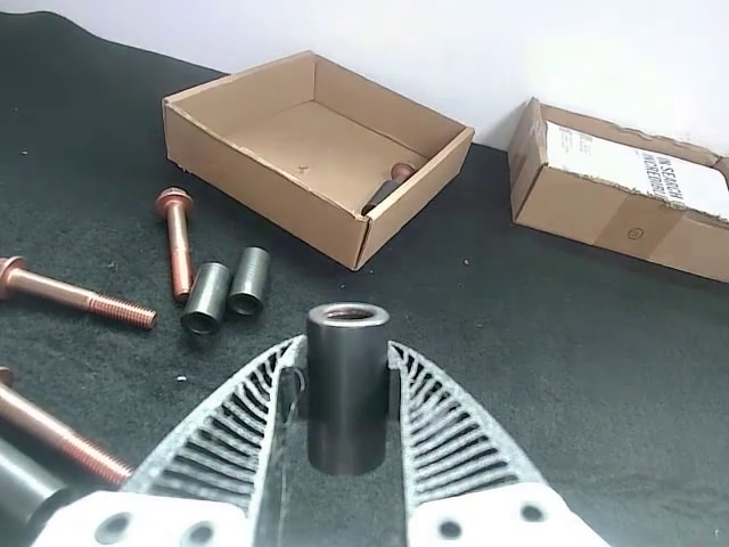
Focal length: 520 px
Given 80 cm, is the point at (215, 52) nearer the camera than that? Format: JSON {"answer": true}
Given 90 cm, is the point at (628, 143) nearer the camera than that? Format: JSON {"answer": true}
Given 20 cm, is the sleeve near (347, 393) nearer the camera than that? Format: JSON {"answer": true}
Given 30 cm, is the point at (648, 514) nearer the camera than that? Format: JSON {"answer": true}
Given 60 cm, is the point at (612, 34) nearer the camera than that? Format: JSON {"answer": true}
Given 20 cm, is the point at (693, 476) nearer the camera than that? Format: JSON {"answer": false}
